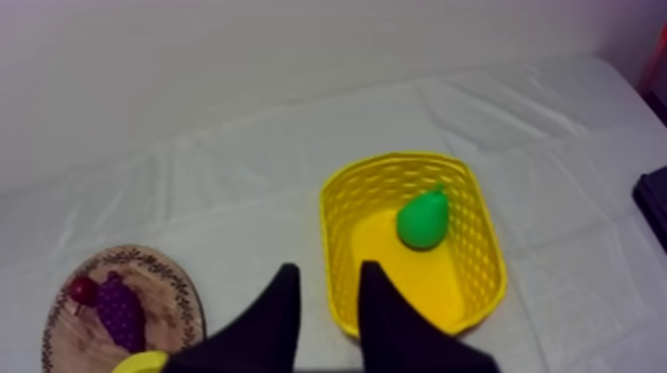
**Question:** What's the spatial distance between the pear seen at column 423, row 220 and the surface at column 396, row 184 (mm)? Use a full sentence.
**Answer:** The segment joining the pear seen at column 423, row 220 and the surface at column 396, row 184 has a length of 63 millimetres.

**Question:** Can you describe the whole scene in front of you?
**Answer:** I see a table with a pale, creased covering, and a yellow woven-look basket with a green pear-shaped object inside. To the left is a round wooden plate with a decorated rim, holding a purple bunch of grapes, a small red round item and part of something yellow. My dark gripper fingers are at the bottom, and some dark objects are at the right edge.

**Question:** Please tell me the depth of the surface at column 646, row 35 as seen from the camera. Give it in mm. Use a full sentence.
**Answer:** Measured from the camera, the surface at column 646, row 35 is 674 millimetres away.

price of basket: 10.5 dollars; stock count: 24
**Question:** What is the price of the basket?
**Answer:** The basket costs 10.5 dollars.

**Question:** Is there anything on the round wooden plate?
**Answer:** Yes, there is.

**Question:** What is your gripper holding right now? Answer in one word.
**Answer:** Nothing

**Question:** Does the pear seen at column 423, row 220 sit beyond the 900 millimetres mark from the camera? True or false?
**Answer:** False

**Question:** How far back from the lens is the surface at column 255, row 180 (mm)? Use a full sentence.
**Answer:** The camera sees the surface at column 255, row 180 at a depth of 580 millimetres.

